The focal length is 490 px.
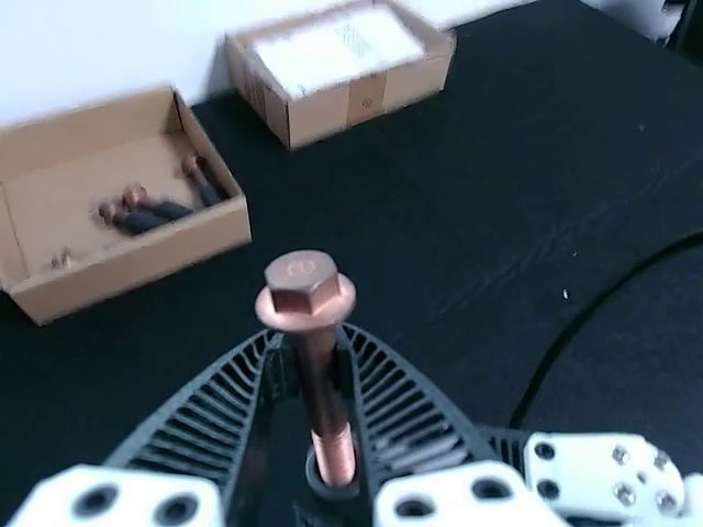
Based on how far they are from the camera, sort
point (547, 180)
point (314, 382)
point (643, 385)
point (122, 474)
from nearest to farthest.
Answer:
point (122, 474) → point (314, 382) → point (643, 385) → point (547, 180)

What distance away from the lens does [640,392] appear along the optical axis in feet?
1.014

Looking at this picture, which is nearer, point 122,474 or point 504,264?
point 122,474

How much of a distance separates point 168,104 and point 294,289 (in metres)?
0.386

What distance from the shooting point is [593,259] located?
1.223 feet

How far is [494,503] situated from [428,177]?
37.4 centimetres

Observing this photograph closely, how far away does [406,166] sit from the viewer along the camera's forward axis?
43.5 centimetres

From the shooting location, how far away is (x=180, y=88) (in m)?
0.454

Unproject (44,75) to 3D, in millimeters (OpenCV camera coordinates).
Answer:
(-238, -149, 384)

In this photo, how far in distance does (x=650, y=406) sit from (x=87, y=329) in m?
0.362

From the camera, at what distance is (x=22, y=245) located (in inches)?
14.17

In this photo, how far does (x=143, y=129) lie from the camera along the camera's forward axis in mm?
433

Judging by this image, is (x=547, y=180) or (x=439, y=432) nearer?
(x=439, y=432)

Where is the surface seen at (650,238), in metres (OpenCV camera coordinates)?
(0.231, -0.023, 0.386)

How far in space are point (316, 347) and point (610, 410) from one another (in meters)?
0.259

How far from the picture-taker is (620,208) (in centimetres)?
40.6

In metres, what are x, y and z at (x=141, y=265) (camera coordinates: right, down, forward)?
(-0.144, -0.002, 0.339)

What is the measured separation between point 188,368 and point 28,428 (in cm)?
9.5

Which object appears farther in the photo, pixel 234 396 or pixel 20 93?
pixel 20 93

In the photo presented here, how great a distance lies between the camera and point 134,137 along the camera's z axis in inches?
17.09

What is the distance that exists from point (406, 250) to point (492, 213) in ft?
0.270

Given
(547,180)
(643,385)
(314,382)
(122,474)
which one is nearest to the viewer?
(122,474)

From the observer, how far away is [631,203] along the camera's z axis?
409 millimetres
